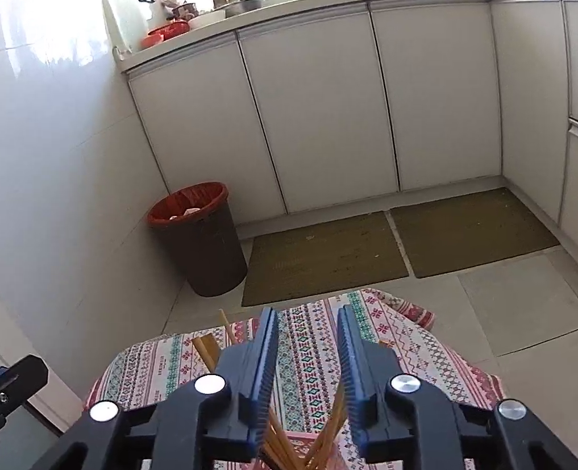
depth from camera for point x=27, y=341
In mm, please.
I'd say 418 mm.

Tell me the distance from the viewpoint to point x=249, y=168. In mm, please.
About 1160 mm.

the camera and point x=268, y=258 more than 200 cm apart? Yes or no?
No

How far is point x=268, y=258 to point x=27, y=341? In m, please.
Just about 0.857 m.

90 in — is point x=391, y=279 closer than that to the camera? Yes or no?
Yes

